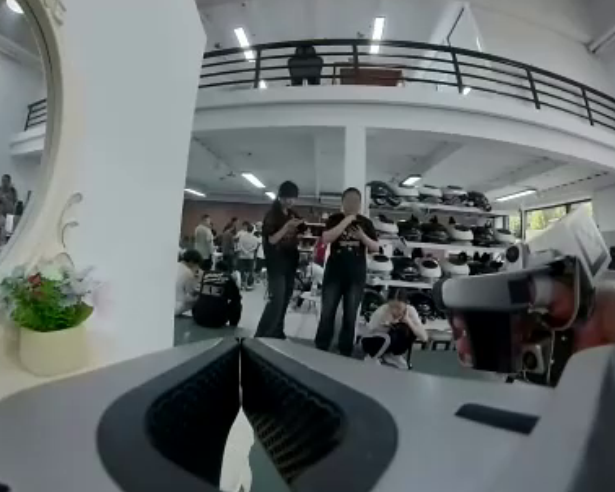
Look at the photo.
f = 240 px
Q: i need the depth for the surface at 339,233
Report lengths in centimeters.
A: about 219.2 cm
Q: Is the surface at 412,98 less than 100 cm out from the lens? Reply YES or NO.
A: NO
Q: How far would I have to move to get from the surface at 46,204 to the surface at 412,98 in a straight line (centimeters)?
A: about 320.2 cm
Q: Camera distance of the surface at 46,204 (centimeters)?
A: about 28.1 cm
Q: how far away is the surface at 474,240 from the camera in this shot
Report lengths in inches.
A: about 110.3 in
